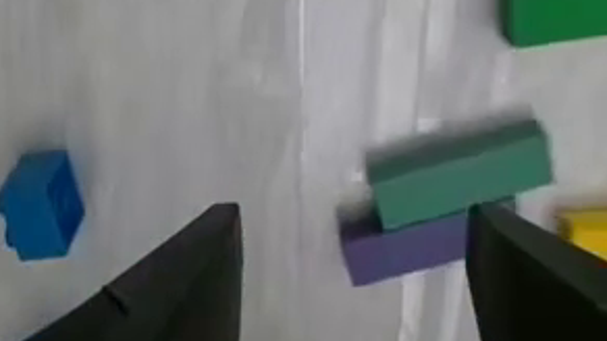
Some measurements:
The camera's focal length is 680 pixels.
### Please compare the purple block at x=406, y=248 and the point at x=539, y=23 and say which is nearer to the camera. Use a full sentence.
Of the purple block at x=406, y=248 and the point at x=539, y=23, the one in front from the camera's view is the point at x=539, y=23.

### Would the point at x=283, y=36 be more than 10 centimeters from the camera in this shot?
Yes.

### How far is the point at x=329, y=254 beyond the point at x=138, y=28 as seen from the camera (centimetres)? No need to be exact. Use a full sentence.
The point at x=329, y=254 sits deeper in the scene than the point at x=138, y=28, by 5 centimeters.

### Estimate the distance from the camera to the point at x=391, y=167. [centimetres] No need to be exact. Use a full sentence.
The point at x=391, y=167 lies at roughly 28 centimeters from the camera.

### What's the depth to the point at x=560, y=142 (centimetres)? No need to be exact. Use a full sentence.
Looking through the camera, the point at x=560, y=142 is about 28 centimeters away.

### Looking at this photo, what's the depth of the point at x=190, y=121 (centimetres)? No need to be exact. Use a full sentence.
Along the camera's viewing axis, the point at x=190, y=121 is 27 centimeters out.

